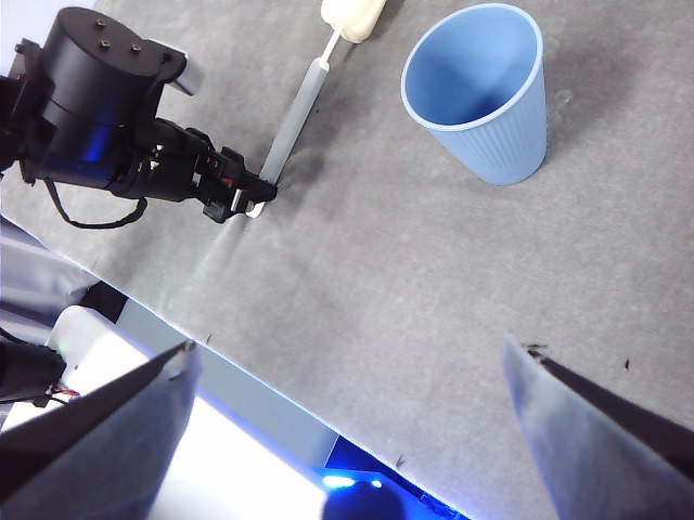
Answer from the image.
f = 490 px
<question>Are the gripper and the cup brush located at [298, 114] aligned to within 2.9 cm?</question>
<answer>no</answer>
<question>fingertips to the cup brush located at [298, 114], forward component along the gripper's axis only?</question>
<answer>It's 38.0 cm.</answer>
